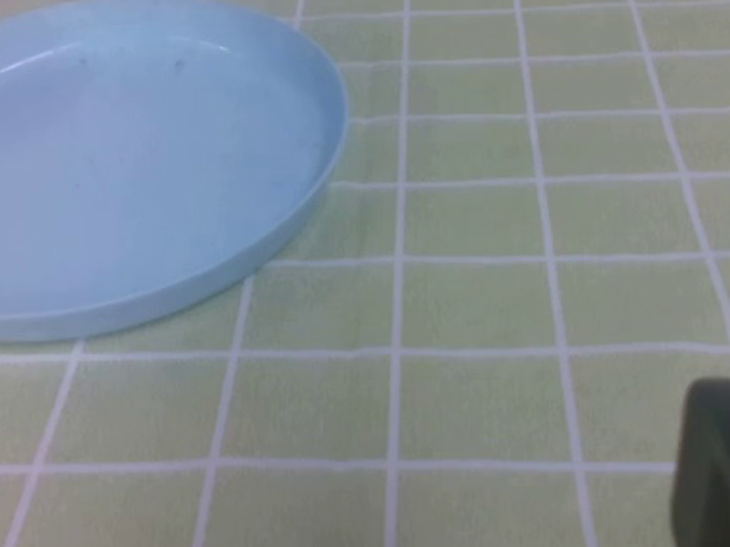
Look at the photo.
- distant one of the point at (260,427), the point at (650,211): The point at (650,211)
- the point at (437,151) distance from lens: 40.4 centimeters
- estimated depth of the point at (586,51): 45.7 centimeters
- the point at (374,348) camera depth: 32.3 centimeters
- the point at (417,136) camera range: 41.4 centimeters
